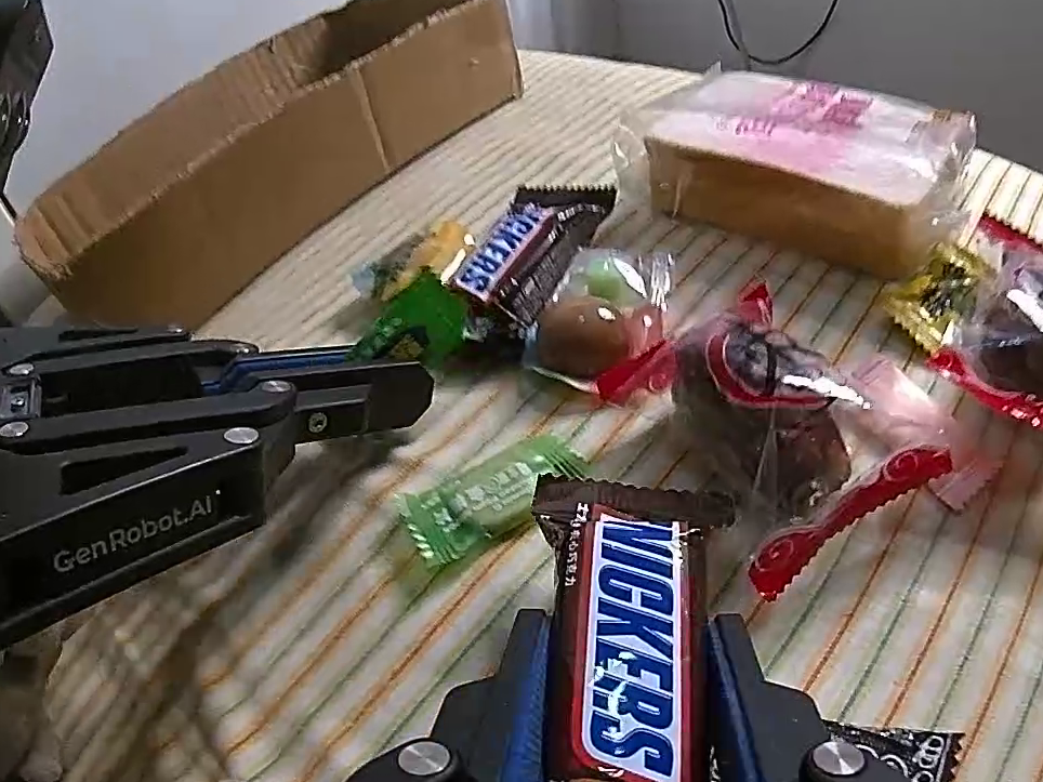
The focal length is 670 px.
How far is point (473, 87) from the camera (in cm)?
28.9
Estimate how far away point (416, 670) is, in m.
0.141
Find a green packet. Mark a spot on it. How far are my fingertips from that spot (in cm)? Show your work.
Where the fingertips would meet: pixel (625, 647), depth ≈ 12.9 cm
Green packet: pixel (482, 505), depth ≈ 16.2 cm
Forward = object depth - fingertip depth = 16.2 - 12.9 = 3.3 cm
Right of the fingertips ≈ -3.5 cm
Down from the fingertips ≈ -2.6 cm
Total distance = √(forward² + right² + down²) = √(3.3² + (-3.5)² + (-2.6)²) = 5.5 cm
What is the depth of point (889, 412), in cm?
16.4
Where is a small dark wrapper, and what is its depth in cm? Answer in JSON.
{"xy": [625, 705], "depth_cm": 9.9}
